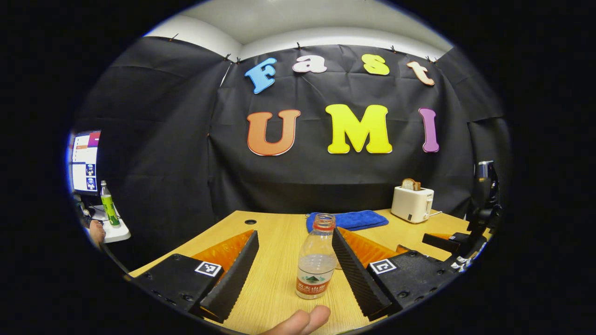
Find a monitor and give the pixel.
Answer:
(84,160)

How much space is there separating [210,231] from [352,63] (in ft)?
4.136

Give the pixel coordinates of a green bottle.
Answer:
[108,209]

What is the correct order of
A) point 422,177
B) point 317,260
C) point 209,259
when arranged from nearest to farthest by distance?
1. point 209,259
2. point 317,260
3. point 422,177

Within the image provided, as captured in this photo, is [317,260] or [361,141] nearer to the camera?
[317,260]

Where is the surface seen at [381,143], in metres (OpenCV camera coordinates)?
(0.418, -0.153, 0.646)

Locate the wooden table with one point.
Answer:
(274, 288)

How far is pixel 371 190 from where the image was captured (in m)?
0.657

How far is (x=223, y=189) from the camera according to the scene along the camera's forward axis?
781 mm

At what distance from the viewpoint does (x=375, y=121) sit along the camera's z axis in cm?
65.0

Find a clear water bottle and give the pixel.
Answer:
(316, 261)

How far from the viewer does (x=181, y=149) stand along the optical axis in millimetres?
589

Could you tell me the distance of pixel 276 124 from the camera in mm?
733

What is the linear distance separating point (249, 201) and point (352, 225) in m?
0.535

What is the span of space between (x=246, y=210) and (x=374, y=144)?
0.785 metres

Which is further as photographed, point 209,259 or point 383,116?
point 383,116

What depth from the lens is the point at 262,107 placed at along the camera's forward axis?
0.760 metres

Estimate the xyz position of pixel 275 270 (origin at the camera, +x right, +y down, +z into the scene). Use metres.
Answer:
(-0.051, 0.265, 0.272)

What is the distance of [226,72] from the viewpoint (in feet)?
2.571

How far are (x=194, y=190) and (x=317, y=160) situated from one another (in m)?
0.676

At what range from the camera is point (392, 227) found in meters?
0.458
